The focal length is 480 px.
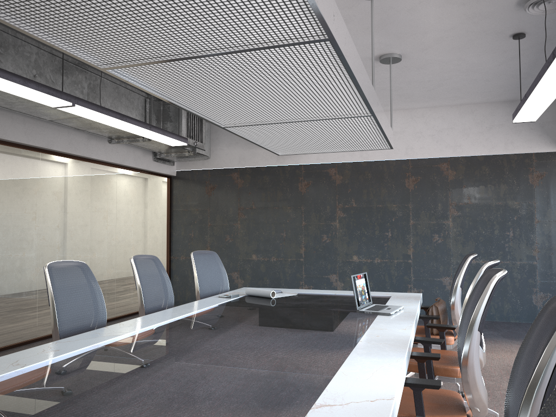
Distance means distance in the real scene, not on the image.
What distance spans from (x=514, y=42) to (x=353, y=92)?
284 centimetres

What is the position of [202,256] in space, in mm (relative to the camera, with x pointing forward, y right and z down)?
(5150, -804, 514)

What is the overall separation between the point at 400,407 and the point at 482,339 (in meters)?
1.23

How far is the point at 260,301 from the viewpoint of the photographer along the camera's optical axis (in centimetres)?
429

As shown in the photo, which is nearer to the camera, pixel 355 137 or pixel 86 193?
pixel 355 137

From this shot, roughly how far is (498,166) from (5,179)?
22.4ft

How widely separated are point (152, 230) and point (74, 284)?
5337 mm

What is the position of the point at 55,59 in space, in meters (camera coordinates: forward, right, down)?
(5.02, -2.32, -1.55)

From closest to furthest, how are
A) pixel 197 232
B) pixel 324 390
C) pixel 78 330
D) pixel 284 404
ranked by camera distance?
pixel 284 404, pixel 324 390, pixel 78 330, pixel 197 232

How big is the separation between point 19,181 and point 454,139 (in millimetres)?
6236

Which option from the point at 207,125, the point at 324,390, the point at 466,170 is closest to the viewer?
the point at 324,390

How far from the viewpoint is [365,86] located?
132 inches

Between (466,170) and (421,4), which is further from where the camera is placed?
(466,170)

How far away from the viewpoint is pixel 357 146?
213 inches

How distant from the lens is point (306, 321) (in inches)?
130

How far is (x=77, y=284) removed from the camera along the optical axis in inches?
132

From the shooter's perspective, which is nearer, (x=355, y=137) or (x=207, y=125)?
(x=355, y=137)

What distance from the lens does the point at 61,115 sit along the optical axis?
5.41 meters

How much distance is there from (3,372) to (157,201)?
22.2 feet

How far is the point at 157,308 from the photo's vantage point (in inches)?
164

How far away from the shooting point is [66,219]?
6.59 m

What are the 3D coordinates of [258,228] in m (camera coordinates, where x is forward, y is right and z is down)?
(8.57, -0.34, 0.36)

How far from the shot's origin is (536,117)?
4633 mm
